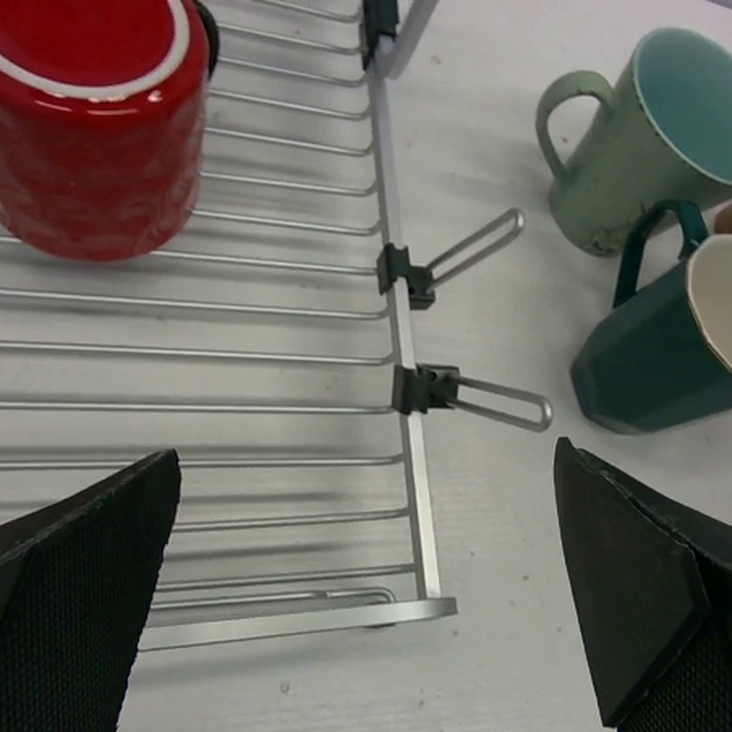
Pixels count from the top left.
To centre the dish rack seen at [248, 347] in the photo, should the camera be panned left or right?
left
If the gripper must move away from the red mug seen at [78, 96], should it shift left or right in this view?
right
